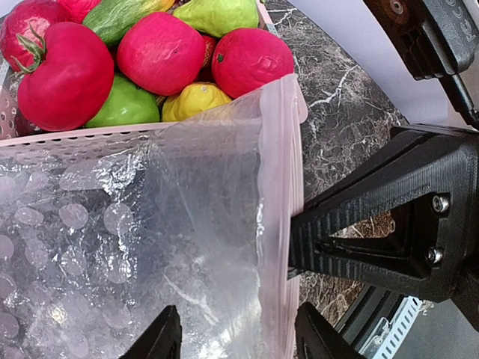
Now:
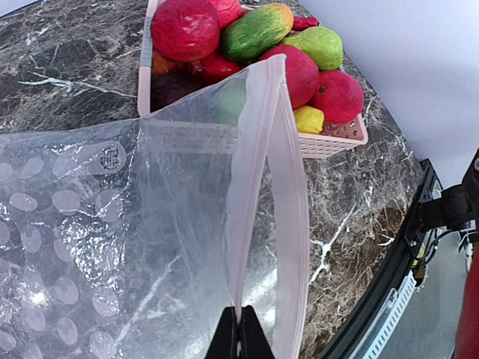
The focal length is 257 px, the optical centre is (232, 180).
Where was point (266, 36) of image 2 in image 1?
[125, 11]
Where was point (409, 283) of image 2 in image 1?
[409, 306]
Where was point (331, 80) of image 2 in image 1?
[230, 41]
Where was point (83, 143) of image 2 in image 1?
out of view
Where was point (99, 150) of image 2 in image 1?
out of view
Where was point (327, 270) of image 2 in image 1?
hidden
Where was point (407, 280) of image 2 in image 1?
[406, 304]
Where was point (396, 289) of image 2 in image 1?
[388, 319]
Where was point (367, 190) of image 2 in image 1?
hidden
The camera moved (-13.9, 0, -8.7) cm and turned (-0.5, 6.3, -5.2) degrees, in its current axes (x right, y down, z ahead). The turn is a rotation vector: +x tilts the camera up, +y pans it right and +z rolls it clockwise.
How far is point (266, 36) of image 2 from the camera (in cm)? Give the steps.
Same point in image 1: (125, 11)
Lens distortion: too large to triangulate
Depth ≈ 25.6 cm
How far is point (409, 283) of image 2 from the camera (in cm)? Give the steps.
Same point in image 1: (409, 306)
Lens distortion: too large to triangulate
Depth ≈ 40.0 cm
